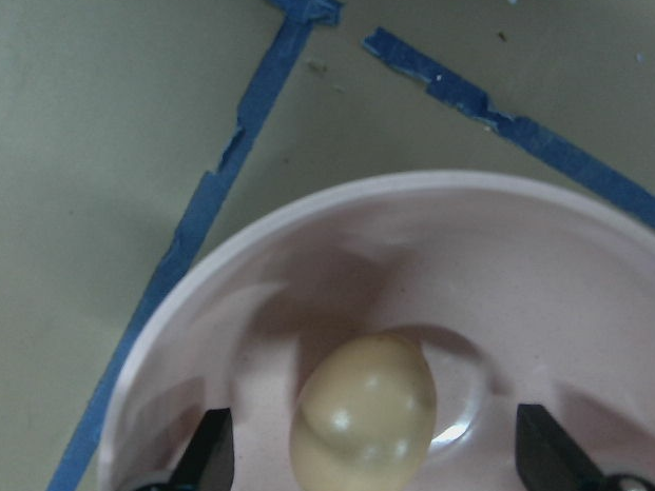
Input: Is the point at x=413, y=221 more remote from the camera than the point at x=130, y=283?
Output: No.
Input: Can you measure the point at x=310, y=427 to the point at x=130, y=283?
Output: ~8.0 centimeters.
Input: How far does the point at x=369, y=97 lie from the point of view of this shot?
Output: ~16.1 centimeters.
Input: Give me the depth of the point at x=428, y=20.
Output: ~15.6 centimeters.
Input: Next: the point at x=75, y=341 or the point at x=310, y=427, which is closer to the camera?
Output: The point at x=310, y=427.
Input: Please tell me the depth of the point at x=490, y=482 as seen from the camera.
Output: ~16.7 centimeters.
